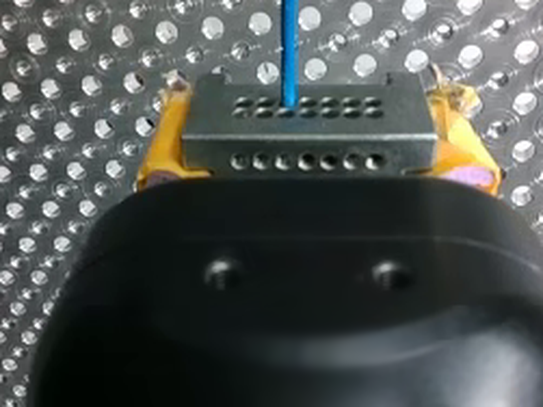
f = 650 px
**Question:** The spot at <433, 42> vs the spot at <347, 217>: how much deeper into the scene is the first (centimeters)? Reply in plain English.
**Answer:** In this image, the spot at <433, 42> is behind the spot at <347, 217> by roughly 16.7 cm.

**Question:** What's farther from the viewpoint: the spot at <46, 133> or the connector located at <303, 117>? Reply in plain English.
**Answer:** Between the spot at <46, 133> and the connector located at <303, 117>, the one lying at greater depth is the spot at <46, 133>.

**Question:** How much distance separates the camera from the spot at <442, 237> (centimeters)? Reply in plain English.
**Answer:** Relative to the camera, the spot at <442, 237> sits at a depth of 7.9 cm.

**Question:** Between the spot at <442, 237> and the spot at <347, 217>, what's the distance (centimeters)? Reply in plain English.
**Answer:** distance from the spot at <442, 237> to the spot at <347, 217> is roughly 1.2 cm

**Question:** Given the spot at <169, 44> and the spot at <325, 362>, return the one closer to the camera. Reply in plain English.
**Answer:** In the comparison between the spot at <169, 44> and the spot at <325, 362>, the closer to the camera is the spot at <325, 362>.

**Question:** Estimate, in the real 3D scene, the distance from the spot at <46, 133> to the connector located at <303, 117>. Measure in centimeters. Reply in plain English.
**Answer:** Between the spot at <46, 133> and the connector located at <303, 117>, the distance is 22.0 cm.

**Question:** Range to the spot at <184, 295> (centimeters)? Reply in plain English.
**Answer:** Along the camera's viewing axis, the spot at <184, 295> is 7.3 cm out.

